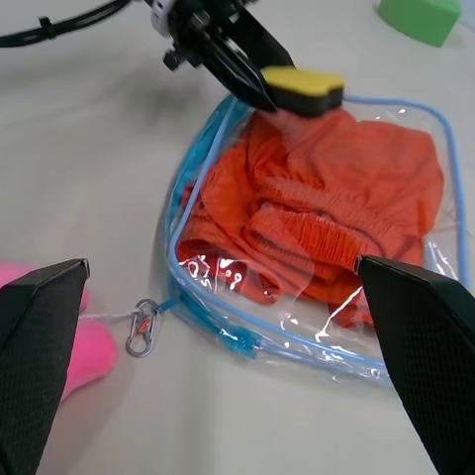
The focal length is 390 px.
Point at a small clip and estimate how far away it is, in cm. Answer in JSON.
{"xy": [144, 319], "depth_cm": 23.2}
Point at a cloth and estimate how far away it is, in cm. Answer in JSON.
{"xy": [307, 195], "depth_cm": 26.7}
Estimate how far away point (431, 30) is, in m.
0.599
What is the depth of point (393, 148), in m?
0.319
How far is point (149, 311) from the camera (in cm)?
23.5
